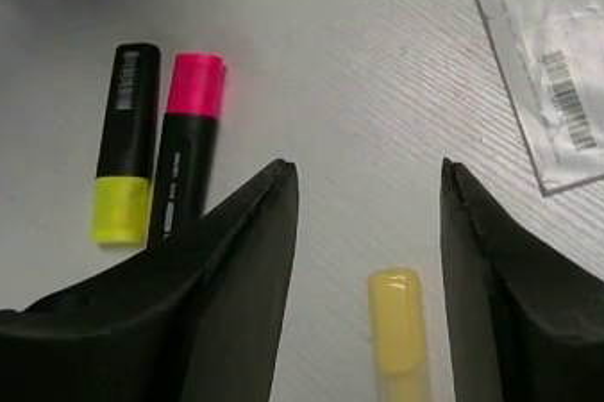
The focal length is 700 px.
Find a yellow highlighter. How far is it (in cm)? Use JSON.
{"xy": [401, 377], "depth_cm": 30.4}
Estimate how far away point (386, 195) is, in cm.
34.3
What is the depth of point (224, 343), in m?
0.086
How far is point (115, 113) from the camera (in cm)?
36.2
